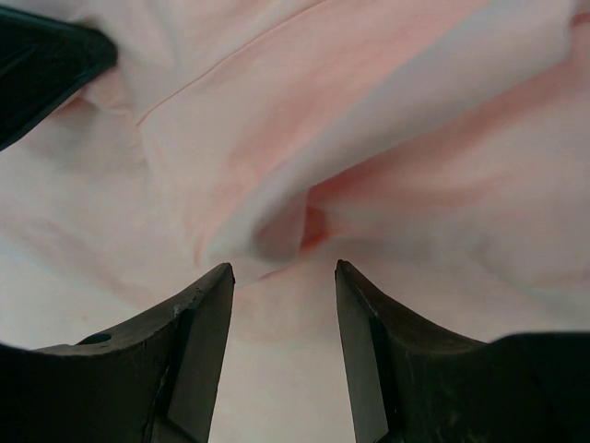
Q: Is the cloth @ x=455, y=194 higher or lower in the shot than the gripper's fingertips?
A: Higher.
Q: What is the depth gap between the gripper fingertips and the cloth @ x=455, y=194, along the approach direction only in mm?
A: 23 millimeters.
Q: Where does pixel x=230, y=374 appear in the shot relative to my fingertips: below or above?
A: Below.
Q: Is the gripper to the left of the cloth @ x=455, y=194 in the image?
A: Yes.
